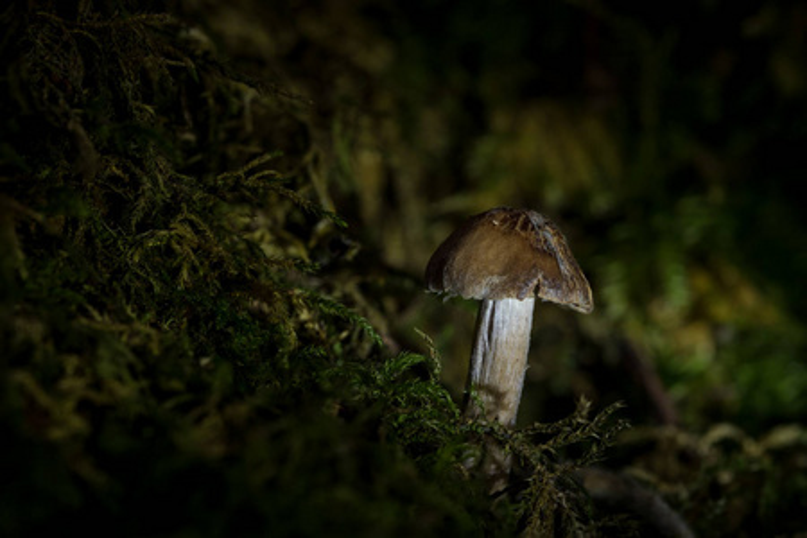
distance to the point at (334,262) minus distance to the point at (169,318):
5.0 centimetres
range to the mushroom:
13.8 centimetres
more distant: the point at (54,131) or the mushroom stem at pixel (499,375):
the mushroom stem at pixel (499,375)
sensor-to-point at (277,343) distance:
11.9 centimetres
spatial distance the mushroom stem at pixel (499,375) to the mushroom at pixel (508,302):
1.4 centimetres
